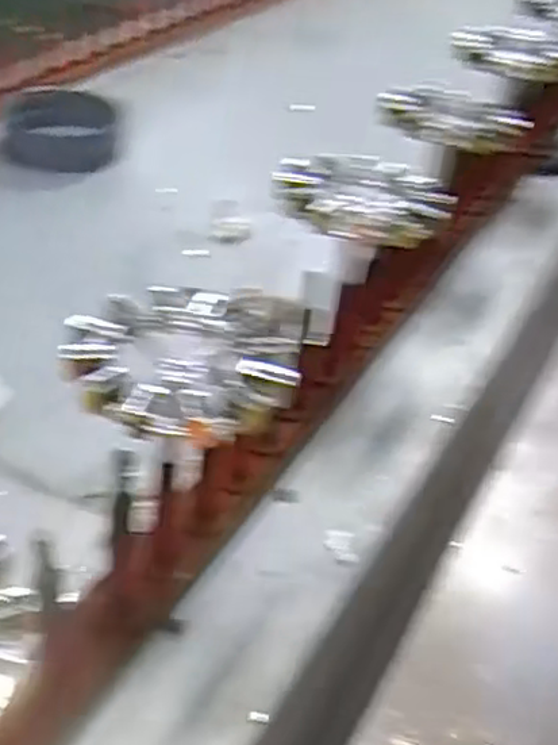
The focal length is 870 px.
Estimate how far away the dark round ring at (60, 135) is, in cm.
113.7
